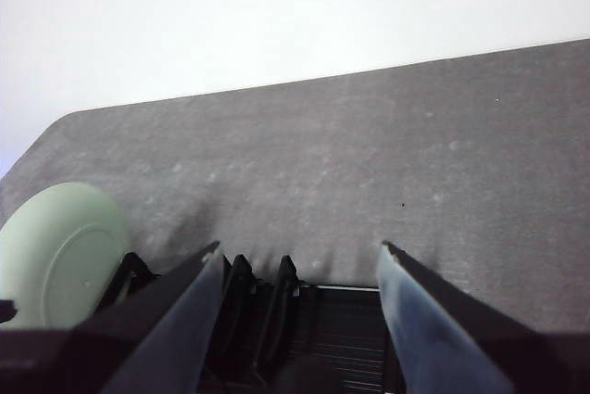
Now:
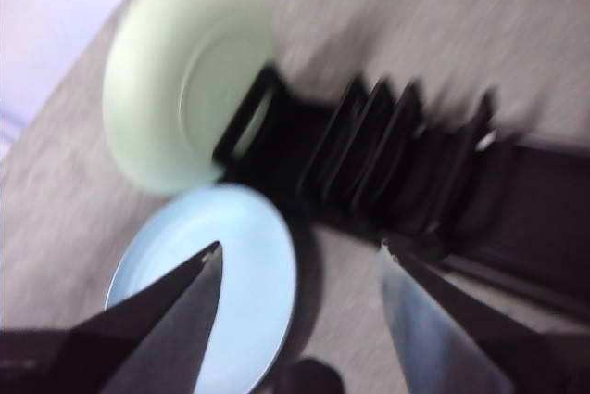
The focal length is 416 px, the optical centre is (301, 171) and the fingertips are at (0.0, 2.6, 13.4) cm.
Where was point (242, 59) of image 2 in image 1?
[101, 251]
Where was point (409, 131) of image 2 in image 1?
[245, 289]
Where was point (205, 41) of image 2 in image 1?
[69, 242]
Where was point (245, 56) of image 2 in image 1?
[104, 248]
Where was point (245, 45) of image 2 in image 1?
[104, 240]
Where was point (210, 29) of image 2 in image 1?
[74, 233]
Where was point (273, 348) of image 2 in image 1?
out of view
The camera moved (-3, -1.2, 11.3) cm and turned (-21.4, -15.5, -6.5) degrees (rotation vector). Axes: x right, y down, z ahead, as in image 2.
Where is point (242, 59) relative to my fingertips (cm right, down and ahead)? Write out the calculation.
Match in image 1: (101, 251)
Lens distortion: small, but the parallax is too slight for a reliable depth
Depth ≈ 34.0 cm
Right of the camera = (x − centre x) × depth ÷ focal length = (242 − 301) × 34.0 ÷ 416 = -4.8 cm
Down from the camera = (y − centre y) × depth ÷ focal length = (59 − 171) × 34.0 ÷ 416 = -9.2 cm
From the fingertips = (right, down, depth) − fingertips = (-4.8, -9.2, 34.0) − (0.0, 2.6, 13.4) = (-4.8, -11.8, 20.6) cm
Between the fingers? no
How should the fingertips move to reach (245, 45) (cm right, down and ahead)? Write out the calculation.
Match in image 1: (104, 240)
Lens distortion: small, but the parallax is too slight for a reliable depth
Depth ≈ 33.8 cm
Right of the camera = (x − centre x) × depth ÷ focal length = (245 − 301) × 33.8 ÷ 416 = -4.5 cm
Down from the camera = (y − centre y) × depth ÷ focal length = (45 − 171) × 33.8 ÷ 416 = -10.2 cm
From the fingertips = (right, down, depth) − fingertips = (-4.5, -10.2, 33.8) − (0.0, 2.6, 13.4) = (-4.5, -12.8, 20.4) cm
Between the fingers? no
